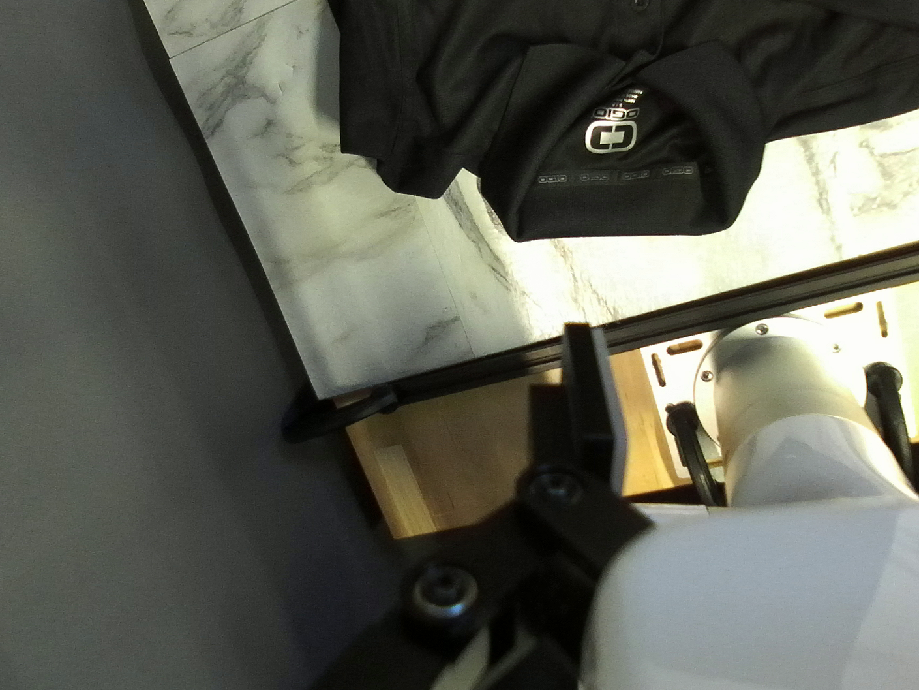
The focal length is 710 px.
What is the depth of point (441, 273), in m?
0.583
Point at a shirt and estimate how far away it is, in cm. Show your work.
Position in the image: (606, 93)
Endpoints: (340, 112), (901, 112)
Size in the image = 901 - 340 = 561 px
Real size ≈ 37.9 cm
Distance from the camera = focal length × real size / size in the image = 710 × 37.9 / 561 = 48.0 cm
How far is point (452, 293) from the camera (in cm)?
58.7
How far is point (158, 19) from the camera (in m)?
0.557
